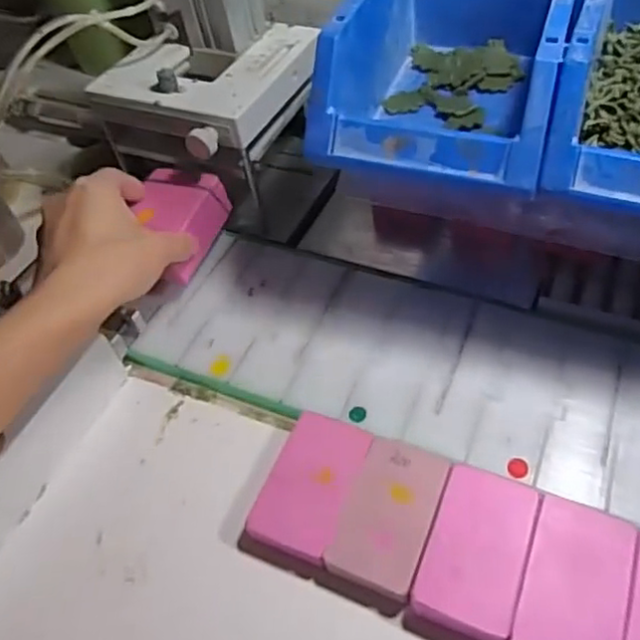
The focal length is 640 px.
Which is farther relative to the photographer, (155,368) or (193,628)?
(155,368)

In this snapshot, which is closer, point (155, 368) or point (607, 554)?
point (607, 554)

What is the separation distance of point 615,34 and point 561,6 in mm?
77

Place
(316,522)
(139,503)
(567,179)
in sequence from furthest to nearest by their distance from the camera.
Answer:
(139,503) → (316,522) → (567,179)

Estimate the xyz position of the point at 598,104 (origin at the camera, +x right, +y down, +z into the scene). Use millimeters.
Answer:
(152, -118, 322)

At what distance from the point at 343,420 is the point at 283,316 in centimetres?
9.1

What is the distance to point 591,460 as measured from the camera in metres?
0.35

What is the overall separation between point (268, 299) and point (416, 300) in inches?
4.03

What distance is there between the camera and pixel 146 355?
0.43 m

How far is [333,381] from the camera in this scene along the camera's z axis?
0.40 m

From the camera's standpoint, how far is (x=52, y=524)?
1.255ft

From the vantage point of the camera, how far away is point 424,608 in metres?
0.31

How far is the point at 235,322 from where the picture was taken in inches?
17.24

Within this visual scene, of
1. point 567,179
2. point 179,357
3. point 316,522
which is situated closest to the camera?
point 567,179

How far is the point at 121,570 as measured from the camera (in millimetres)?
362

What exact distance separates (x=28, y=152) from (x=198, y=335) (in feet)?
0.96

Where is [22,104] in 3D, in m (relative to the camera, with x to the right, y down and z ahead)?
(-0.278, -0.207, 0.613)

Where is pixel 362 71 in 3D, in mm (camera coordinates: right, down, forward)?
(25, -144, 350)

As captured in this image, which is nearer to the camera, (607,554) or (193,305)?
(607,554)

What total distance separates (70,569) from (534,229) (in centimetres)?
30.2

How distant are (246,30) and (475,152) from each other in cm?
24.1

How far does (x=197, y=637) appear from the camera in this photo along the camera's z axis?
1.115ft

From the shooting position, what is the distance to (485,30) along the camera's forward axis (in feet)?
1.34
